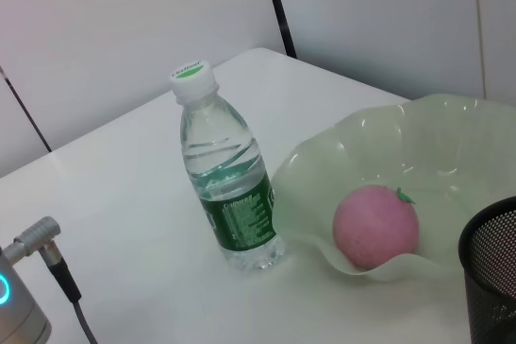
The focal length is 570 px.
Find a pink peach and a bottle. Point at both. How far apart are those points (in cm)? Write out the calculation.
Pink peach: at (377, 227), depth: about 40.6 cm
Bottle: at (228, 179), depth: about 43.2 cm
Gap in the image plane: about 11.2 cm
Depth gap = 43.2 - 40.6 = 2.6 cm
Total distance = sqrt(gap in the image plane^2 + depth gap^2) = sqrt(11.2^2 + 2.6^2) = 11.5 cm
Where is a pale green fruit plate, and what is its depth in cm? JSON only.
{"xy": [455, 150], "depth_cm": 49.3}
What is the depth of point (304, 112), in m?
0.68
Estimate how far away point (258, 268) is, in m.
0.48
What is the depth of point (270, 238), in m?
0.47
